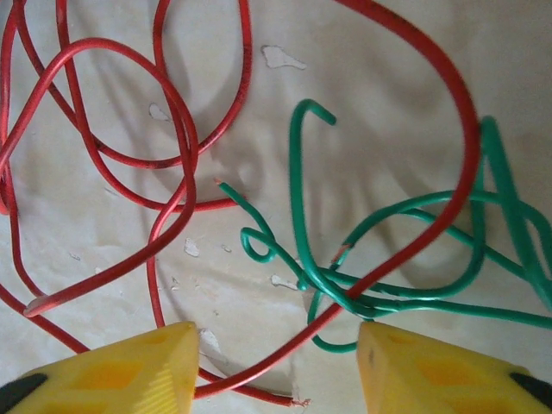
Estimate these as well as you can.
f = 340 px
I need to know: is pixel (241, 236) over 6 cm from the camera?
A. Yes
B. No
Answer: A.
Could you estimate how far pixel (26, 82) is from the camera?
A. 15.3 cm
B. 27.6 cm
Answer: A.
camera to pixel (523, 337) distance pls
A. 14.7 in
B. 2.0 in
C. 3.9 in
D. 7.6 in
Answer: C.
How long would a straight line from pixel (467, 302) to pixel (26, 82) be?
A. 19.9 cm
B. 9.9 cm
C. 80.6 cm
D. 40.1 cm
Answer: A.
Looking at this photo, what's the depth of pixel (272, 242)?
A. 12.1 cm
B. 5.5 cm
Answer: A.
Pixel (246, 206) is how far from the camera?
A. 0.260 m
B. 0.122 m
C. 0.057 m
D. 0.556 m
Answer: B.
